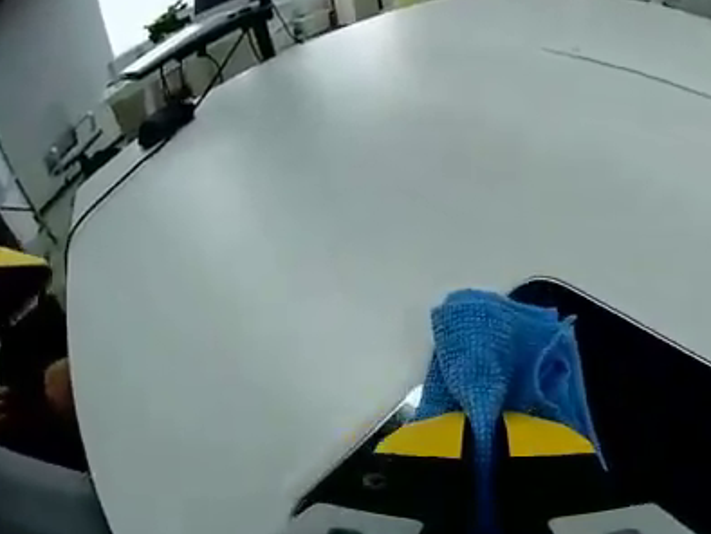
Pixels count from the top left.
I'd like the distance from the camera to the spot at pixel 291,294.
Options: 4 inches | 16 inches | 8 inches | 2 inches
8 inches
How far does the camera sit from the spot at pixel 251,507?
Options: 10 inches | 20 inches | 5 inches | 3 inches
5 inches
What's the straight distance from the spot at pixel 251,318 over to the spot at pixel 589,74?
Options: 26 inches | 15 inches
15 inches
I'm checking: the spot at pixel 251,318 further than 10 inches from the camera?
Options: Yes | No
No
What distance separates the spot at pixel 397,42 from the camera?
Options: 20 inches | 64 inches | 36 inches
20 inches
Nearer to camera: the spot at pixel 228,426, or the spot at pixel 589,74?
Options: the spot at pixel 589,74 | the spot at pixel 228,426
the spot at pixel 228,426
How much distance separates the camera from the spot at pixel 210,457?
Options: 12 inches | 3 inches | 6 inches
6 inches
